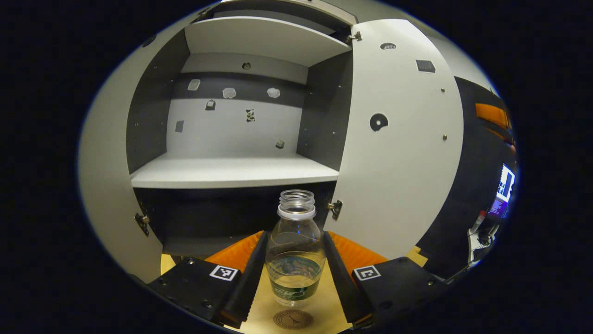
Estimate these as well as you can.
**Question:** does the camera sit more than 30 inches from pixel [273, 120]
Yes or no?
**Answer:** No.

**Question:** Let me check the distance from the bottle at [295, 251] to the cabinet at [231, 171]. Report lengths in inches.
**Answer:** About 7.8 inches.

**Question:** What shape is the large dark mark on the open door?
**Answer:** It is roughly round, with a pale spot in it.

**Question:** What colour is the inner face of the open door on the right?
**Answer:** White or pale grey

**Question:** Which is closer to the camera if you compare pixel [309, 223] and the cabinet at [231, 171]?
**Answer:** Pixel [309, 223].

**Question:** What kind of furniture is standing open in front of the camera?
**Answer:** It is a cabinet with shelves inside.

